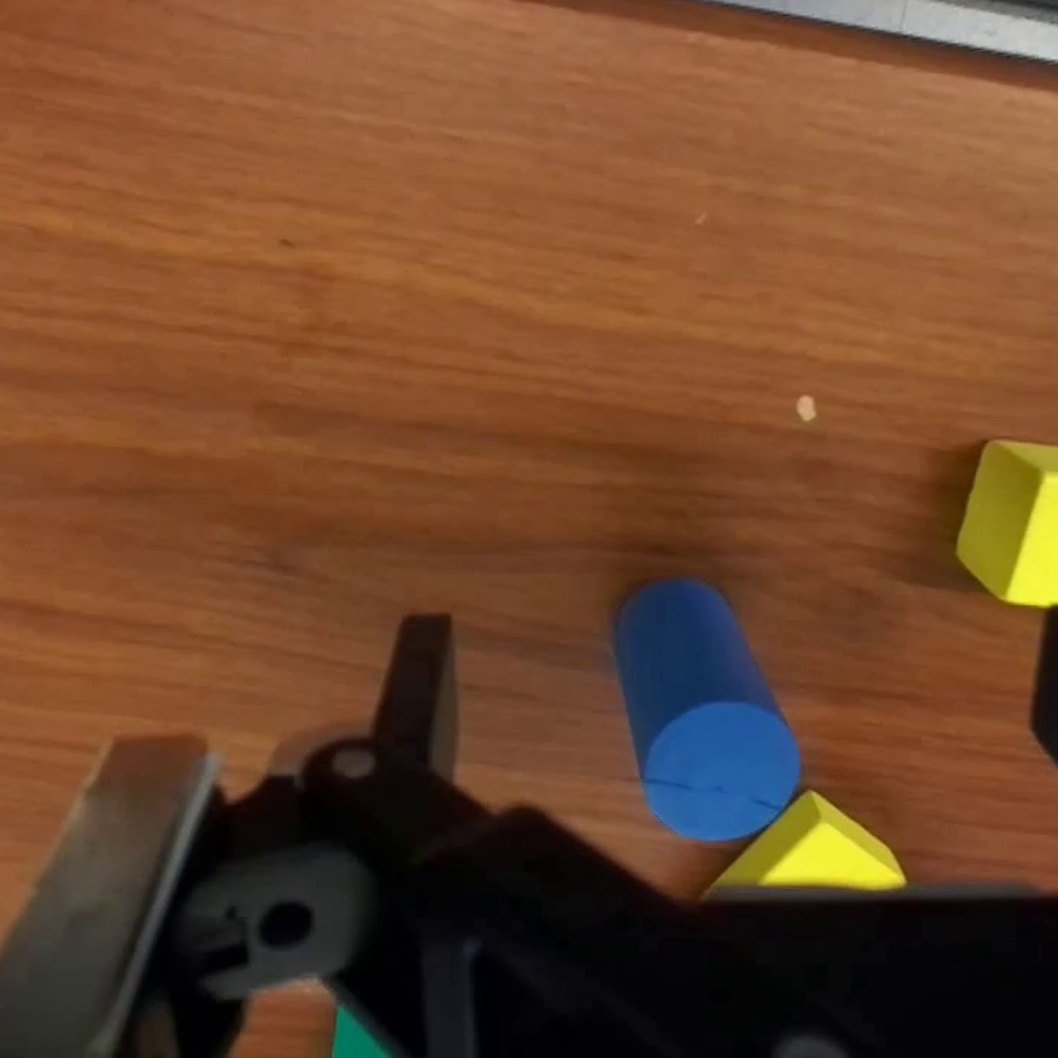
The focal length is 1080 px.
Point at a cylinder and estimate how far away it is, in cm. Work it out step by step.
Pixel: (716, 747)
Edges: (630, 725), (770, 693)
Size in pixels = √((770 − 630)² + (725 − 693)²) = 144 px
Physical size ≈ 2.9 cm
Depth = focal length × physical size ÷ size in pixels = 1080 × 2.9 ÷ 144 = 21.8 cm
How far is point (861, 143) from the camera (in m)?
0.225
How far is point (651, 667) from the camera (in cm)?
22.4
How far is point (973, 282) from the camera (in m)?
0.234
